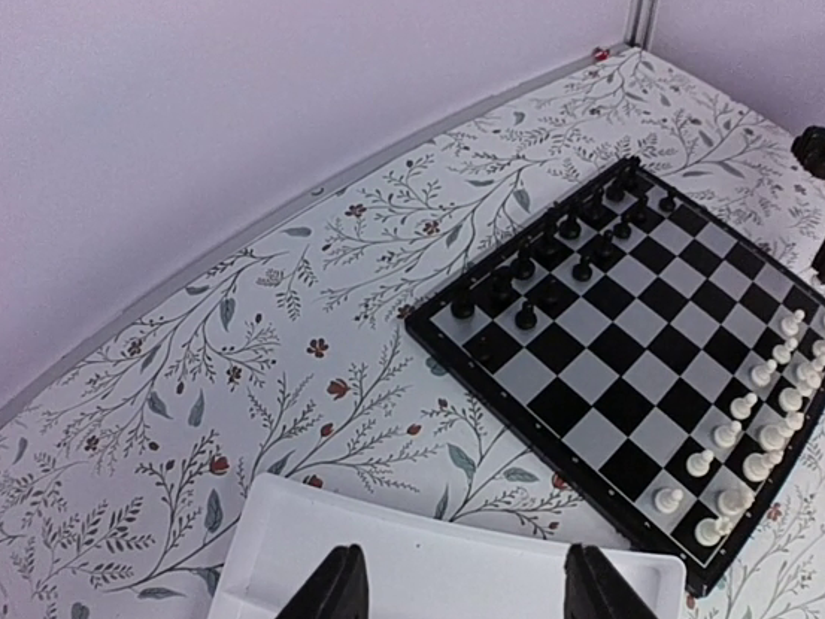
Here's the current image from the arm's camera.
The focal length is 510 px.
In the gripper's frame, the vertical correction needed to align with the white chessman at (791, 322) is 7.3 cm down.
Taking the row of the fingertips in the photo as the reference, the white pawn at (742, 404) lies above it.
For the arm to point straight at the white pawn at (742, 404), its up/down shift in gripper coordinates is 10.8 cm down.
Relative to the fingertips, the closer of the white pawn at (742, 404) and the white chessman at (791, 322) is the white pawn.
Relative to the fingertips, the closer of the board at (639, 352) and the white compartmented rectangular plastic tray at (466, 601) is the white compartmented rectangular plastic tray.
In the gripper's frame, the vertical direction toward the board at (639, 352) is down.
